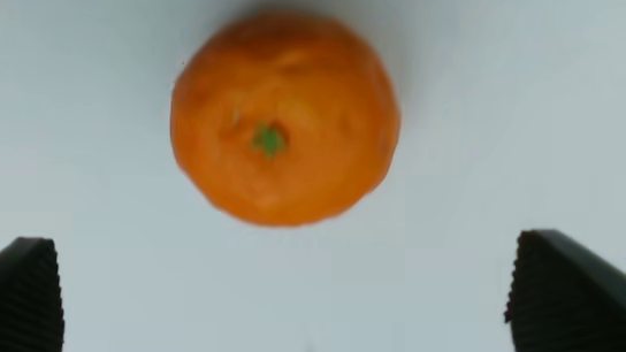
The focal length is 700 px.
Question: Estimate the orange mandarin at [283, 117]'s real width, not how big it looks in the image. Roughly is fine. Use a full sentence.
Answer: From the image, the width of the orange mandarin at [283, 117] is estimated at 7 cm.

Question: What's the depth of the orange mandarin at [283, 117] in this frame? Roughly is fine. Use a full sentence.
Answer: Relative to the camera, the orange mandarin at [283, 117] sits at a depth of 20 cm.

